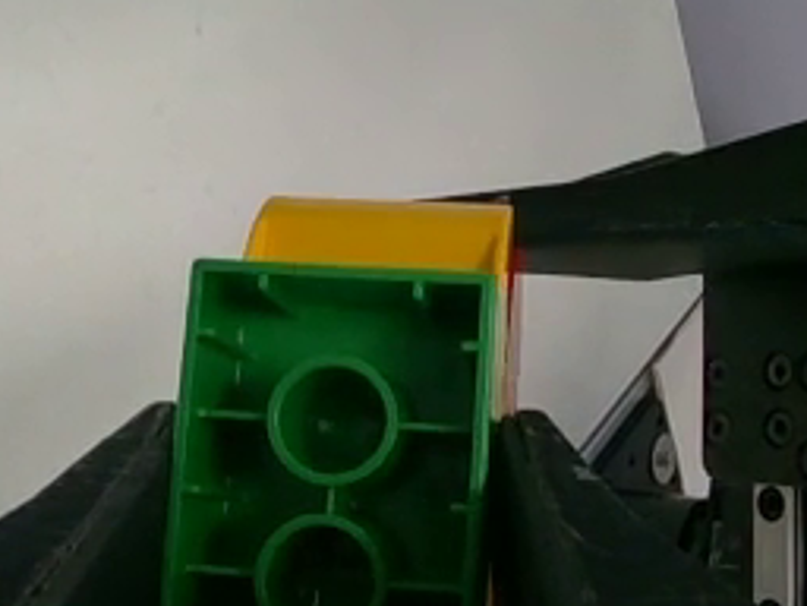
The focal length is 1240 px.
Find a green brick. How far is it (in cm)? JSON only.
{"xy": [335, 399], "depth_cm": 13.1}
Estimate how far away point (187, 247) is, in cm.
43.7
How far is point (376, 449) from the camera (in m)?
0.122
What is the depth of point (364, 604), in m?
0.126
